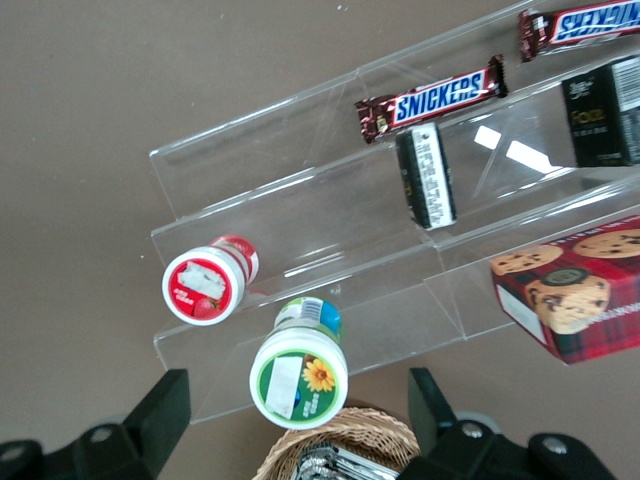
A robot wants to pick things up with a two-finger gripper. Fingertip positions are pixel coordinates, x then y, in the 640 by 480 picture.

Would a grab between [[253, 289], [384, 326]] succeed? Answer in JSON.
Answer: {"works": false, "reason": "slips"}

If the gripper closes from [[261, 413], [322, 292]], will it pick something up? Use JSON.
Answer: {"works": true}

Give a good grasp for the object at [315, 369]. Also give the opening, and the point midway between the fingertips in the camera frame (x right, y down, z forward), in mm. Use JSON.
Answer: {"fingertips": [[243, 348], [363, 374]], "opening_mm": 77, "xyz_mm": [-13, 75, 240]}

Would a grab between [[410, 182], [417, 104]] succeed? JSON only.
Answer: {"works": false, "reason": "finger_hits_object"}

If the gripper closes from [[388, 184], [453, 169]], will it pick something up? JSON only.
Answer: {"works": true}

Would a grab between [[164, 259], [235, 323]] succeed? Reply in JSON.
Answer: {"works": true}

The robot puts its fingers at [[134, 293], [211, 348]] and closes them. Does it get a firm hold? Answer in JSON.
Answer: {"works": false, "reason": "misses"}

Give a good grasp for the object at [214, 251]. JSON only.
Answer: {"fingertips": [[181, 239], [245, 315]]}

